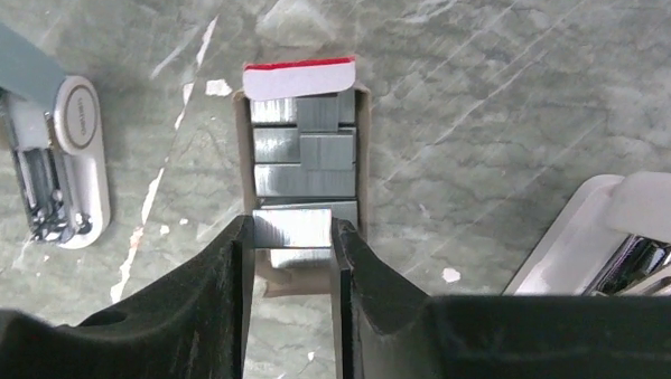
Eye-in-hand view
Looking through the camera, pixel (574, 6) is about 15.3 cm away.
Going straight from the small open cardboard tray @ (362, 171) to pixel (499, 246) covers 6.1 cm.
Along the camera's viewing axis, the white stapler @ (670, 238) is 13.1 cm out.
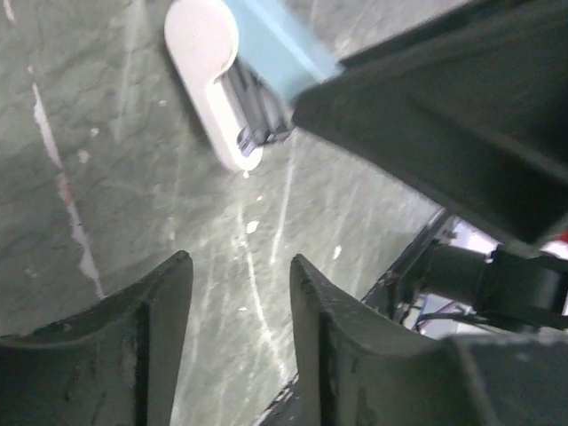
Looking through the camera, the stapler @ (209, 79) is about 12.8 cm away.
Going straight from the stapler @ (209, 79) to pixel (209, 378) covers 15.0 cm.
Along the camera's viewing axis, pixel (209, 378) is 19.7 cm out.
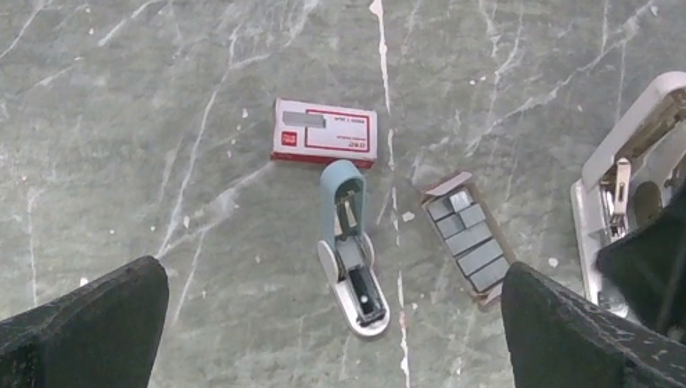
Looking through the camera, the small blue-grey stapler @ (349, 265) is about 36.8 cm away.
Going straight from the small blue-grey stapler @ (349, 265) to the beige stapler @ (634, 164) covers 21.2 cm.
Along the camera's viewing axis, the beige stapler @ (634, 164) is 40.9 cm out.
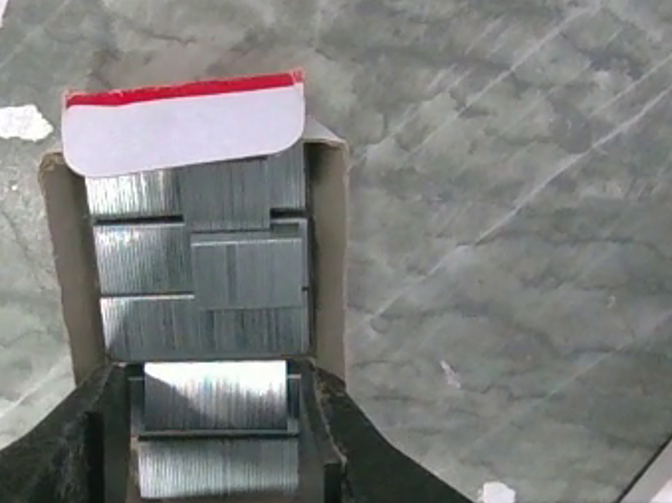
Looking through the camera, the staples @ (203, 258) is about 13.5 cm away.
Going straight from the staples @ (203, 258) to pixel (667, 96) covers 7.7 cm.
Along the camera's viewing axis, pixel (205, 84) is 12.2 cm out.
